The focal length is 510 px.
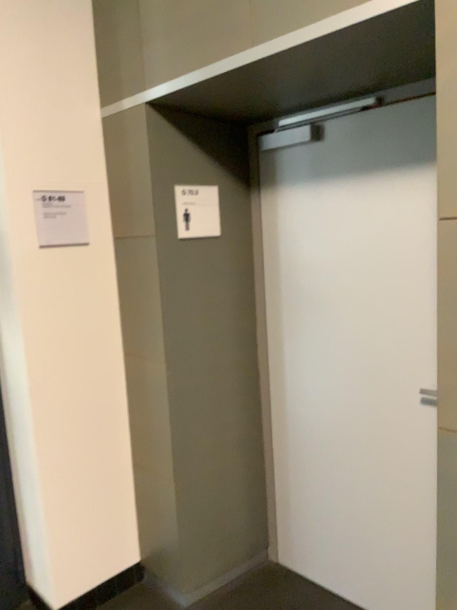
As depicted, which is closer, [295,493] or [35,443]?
[35,443]

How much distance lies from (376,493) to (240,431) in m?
0.63

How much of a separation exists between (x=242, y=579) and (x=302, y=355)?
1.08 metres

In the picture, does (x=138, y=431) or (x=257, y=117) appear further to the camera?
(x=138, y=431)

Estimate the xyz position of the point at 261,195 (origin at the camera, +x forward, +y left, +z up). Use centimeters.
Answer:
(224, -15, 45)

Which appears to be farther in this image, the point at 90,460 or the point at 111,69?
the point at 90,460

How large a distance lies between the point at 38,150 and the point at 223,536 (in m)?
1.82

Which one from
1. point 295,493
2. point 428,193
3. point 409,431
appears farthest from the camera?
point 295,493

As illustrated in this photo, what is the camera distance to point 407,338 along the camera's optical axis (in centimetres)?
183

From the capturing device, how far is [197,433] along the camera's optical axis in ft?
7.14

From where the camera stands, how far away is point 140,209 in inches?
81.7

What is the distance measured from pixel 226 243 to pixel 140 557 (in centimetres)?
150

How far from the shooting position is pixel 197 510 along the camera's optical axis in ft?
7.21

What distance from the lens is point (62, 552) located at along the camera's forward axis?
2127mm

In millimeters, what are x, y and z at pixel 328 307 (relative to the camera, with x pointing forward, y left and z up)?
(2072, -409, -37)

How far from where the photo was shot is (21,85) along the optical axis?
1.90m

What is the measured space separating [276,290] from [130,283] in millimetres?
637

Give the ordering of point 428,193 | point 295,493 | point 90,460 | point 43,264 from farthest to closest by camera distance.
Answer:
point 295,493, point 90,460, point 43,264, point 428,193

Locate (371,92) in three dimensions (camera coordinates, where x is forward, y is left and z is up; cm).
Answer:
(177, -50, 71)

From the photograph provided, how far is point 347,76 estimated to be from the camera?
5.41 feet

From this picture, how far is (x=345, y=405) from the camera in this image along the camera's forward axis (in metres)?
2.08

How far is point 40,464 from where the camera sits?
6.77 ft

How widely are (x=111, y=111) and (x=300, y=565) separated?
216 centimetres
